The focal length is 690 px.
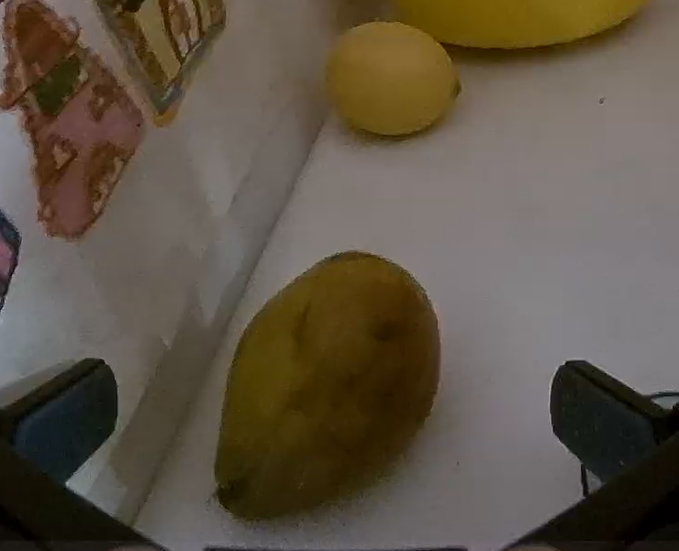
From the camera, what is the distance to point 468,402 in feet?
0.625

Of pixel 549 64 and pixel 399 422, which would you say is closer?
pixel 399 422

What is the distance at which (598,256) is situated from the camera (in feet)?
0.724

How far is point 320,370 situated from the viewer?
154 millimetres

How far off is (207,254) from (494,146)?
0.138 meters

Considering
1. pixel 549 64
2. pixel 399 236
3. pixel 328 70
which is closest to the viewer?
pixel 399 236

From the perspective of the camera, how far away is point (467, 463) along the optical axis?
0.573 feet

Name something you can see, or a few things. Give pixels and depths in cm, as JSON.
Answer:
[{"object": "mango", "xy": [328, 387], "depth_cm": 15.4}]

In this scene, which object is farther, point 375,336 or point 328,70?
point 328,70

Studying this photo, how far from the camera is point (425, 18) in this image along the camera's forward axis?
1.141 ft

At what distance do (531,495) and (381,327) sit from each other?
0.192ft

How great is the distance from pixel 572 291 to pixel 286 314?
100mm

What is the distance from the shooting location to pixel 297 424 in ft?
0.504

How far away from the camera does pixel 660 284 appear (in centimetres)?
20.2

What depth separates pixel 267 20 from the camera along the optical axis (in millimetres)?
280

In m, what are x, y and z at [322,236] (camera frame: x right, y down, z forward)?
(-0.007, -0.015, 0.270)

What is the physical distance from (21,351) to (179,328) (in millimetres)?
65

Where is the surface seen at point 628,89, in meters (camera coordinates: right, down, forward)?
(0.139, -0.086, 0.296)
